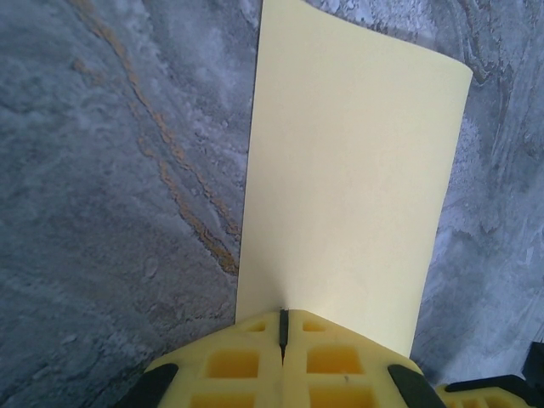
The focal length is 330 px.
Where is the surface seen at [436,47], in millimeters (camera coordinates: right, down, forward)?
(56, -55, 116)

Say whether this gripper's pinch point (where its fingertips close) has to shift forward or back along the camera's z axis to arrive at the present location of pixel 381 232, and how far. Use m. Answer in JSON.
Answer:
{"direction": "forward", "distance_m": 0.027}

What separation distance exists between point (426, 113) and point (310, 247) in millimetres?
70

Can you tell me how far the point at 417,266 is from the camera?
0.149 m

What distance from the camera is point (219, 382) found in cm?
5.8

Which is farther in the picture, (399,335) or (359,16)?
(399,335)

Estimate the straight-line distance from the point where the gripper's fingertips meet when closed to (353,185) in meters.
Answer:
0.047

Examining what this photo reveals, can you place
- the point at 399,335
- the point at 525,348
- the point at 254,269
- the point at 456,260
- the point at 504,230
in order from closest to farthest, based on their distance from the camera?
the point at 254,269
the point at 399,335
the point at 456,260
the point at 504,230
the point at 525,348

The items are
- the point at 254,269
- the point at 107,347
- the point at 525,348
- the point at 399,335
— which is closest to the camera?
the point at 107,347

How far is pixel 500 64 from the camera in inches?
6.24

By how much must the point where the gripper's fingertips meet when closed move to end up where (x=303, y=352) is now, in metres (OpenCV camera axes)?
(0.004, -0.005, -0.025)

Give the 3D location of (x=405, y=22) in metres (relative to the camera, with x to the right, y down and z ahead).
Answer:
(0.039, -0.055, 0.100)

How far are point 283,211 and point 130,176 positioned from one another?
0.127ft

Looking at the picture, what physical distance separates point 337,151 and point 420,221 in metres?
0.068

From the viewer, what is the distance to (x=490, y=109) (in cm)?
16.3

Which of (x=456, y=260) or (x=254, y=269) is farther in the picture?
(x=456, y=260)

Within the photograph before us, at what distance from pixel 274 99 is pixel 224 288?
1.76 inches

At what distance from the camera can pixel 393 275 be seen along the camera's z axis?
13.5cm

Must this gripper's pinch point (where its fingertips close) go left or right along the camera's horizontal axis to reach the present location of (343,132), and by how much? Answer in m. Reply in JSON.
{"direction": "right", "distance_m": 0.018}

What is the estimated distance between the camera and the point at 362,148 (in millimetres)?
101

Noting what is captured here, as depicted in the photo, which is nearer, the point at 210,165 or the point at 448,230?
the point at 210,165

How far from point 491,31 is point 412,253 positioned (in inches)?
4.03

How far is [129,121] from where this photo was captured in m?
0.056

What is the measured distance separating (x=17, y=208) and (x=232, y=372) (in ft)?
0.170

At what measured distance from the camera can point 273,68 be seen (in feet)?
0.237

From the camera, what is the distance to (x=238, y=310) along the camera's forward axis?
0.082m

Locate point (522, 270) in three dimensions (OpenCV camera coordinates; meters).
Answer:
(0.237, 0.064, 0.318)
